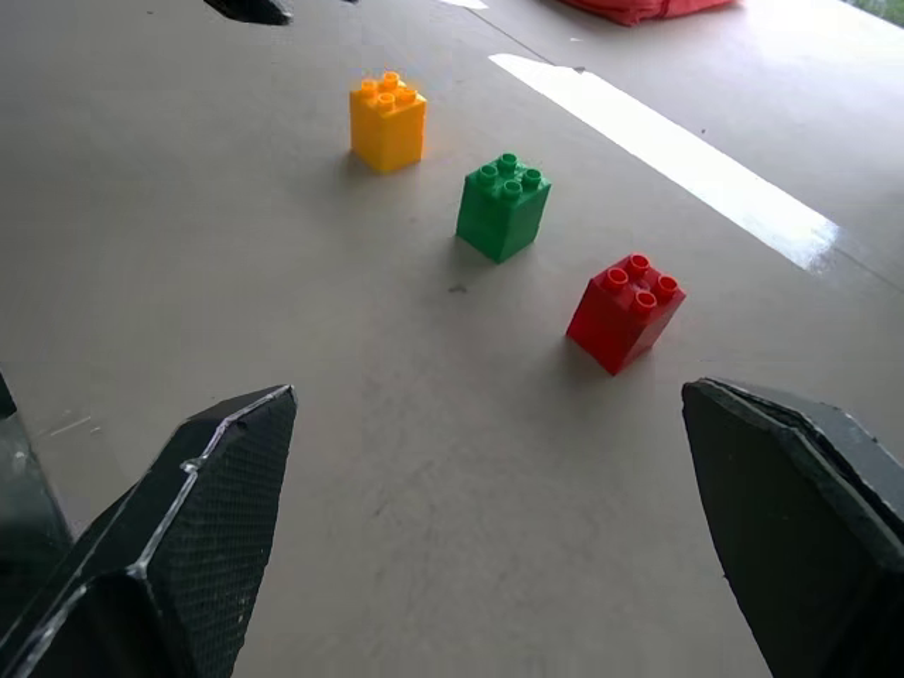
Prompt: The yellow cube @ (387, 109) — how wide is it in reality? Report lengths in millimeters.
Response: 41 millimeters

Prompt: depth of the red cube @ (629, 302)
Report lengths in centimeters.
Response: 22.3 centimeters

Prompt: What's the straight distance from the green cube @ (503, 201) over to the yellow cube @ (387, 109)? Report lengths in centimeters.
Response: 8.7 centimeters

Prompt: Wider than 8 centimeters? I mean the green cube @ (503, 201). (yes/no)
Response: no

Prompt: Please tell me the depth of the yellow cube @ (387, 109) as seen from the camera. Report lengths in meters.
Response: 0.292 meters

